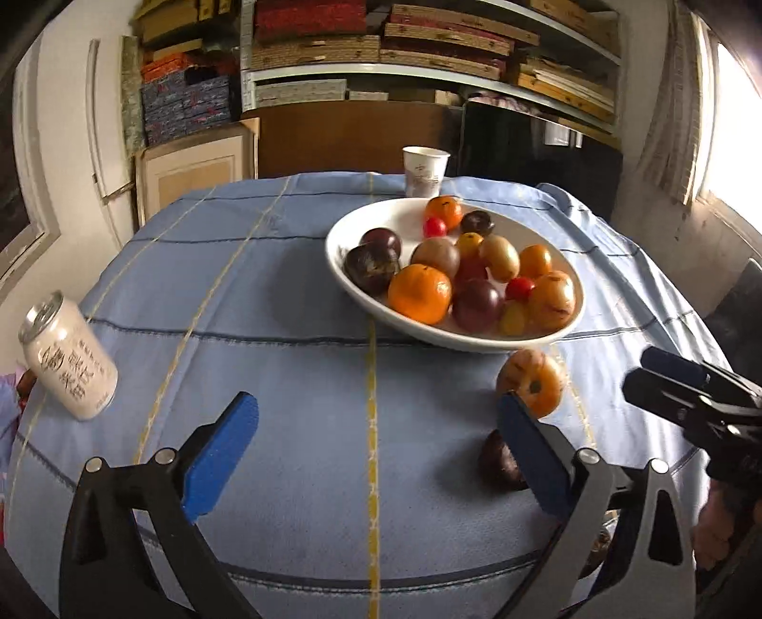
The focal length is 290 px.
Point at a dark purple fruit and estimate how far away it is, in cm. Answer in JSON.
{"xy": [385, 237], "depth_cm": 26.1}
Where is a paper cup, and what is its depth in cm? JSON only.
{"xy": [424, 164], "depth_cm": 40.0}
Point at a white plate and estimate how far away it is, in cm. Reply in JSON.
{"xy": [400, 215], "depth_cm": 35.0}
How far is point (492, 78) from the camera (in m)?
0.913
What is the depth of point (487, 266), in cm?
24.9
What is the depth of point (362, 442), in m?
0.162
